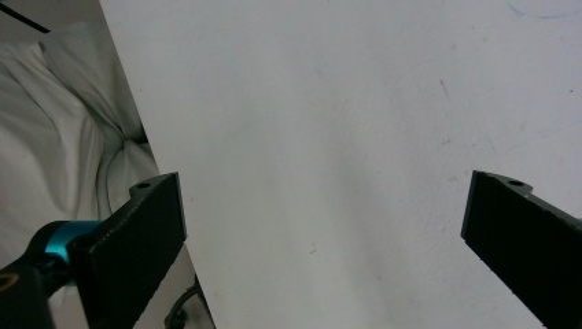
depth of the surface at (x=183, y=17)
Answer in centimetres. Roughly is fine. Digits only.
26
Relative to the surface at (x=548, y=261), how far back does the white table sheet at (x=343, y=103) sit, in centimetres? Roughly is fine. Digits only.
17
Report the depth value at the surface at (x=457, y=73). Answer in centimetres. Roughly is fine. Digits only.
22
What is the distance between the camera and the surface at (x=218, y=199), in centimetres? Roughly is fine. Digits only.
25
